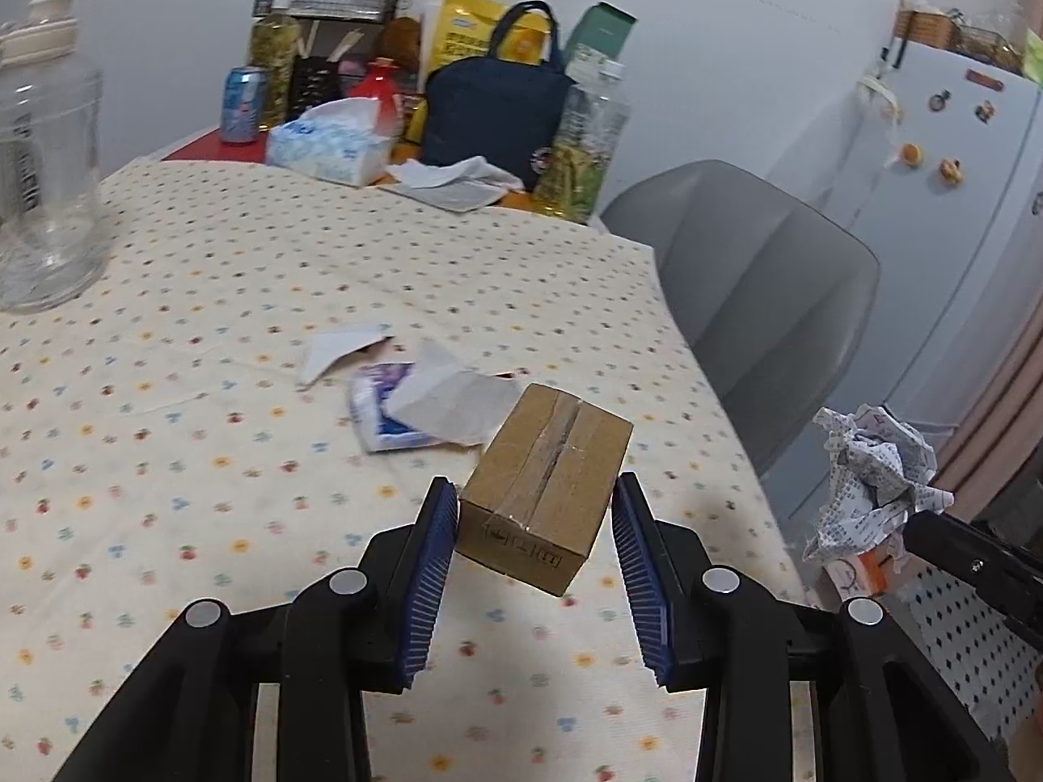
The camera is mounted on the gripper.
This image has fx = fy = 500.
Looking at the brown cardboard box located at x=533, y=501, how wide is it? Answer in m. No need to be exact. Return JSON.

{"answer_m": 0.03}

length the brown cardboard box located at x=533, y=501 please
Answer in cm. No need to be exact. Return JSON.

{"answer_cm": 5}

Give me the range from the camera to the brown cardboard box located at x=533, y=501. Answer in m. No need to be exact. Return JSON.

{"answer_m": 0.11}

